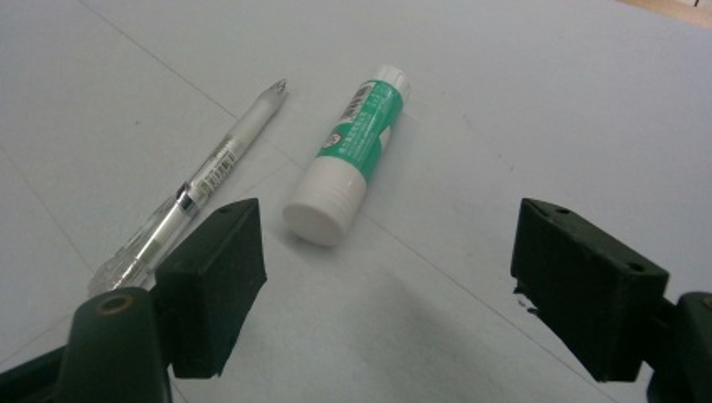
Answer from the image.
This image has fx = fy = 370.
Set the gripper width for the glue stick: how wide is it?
I'd say 2.2 centimetres.
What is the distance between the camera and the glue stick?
It's roughly 13.2 centimetres from the lens.
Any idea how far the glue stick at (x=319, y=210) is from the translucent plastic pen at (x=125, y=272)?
About 7.9 centimetres.
